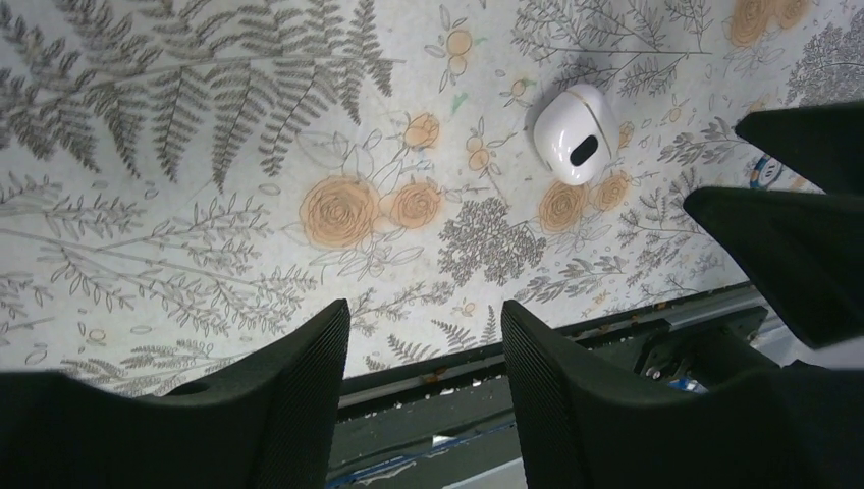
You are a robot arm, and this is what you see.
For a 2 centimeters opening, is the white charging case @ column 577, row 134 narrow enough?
No
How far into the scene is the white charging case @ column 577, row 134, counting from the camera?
0.231 meters
